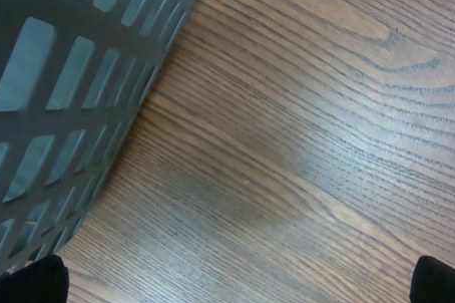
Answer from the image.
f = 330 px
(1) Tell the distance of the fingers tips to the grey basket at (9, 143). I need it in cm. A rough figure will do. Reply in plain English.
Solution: I estimate 8 centimetres.
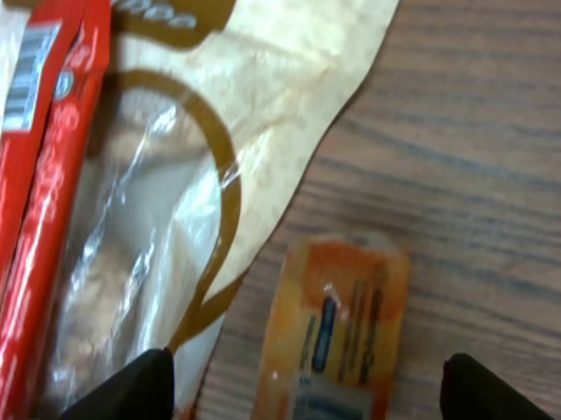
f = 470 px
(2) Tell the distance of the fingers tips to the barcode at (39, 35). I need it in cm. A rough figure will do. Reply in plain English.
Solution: I estimate 12 centimetres.
